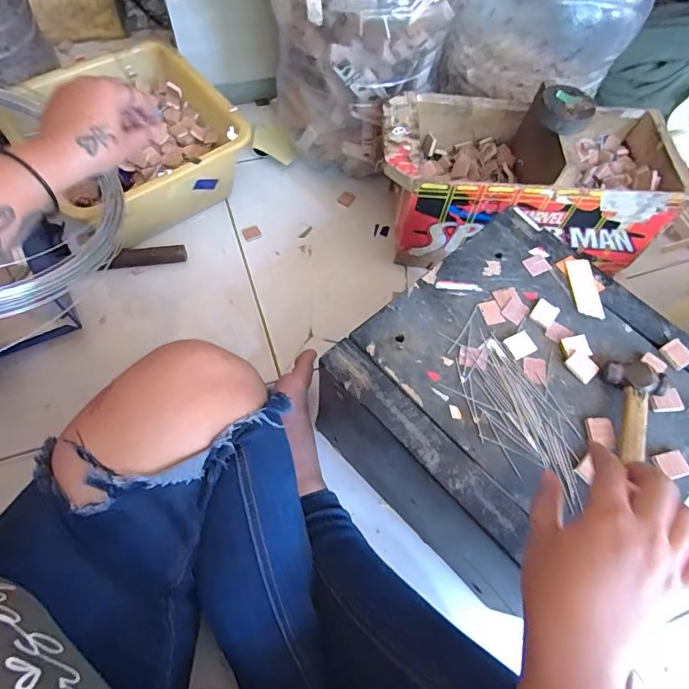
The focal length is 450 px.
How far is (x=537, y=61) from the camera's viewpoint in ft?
1.92

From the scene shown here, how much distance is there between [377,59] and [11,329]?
582 millimetres

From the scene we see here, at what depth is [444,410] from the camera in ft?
1.24

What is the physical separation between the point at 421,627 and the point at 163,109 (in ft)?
2.47

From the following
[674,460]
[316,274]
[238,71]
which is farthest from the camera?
[238,71]

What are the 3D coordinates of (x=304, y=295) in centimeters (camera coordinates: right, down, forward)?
(-5.8, -7.2, 66.4)

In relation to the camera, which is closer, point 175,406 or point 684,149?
point 175,406

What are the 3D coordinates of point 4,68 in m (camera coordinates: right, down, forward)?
(-0.463, -0.375, 0.619)

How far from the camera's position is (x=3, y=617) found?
0.730 feet

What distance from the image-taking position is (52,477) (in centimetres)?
35.2

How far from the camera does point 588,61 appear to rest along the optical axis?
0.59m

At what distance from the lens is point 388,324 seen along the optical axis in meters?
0.41

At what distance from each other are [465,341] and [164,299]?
439mm

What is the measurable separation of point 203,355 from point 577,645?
1.087ft

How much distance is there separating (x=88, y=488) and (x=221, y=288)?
36.5 centimetres

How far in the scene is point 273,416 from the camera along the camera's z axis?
40.4 cm

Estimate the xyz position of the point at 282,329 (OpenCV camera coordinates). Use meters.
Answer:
(-0.087, -0.022, 0.637)

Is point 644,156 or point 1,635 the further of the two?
point 644,156

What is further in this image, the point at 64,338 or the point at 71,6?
the point at 71,6

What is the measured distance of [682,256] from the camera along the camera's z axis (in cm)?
74.0

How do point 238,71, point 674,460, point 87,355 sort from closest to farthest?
point 674,460 → point 87,355 → point 238,71

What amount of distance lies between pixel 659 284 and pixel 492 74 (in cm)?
41.6

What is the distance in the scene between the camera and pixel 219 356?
1.361 feet
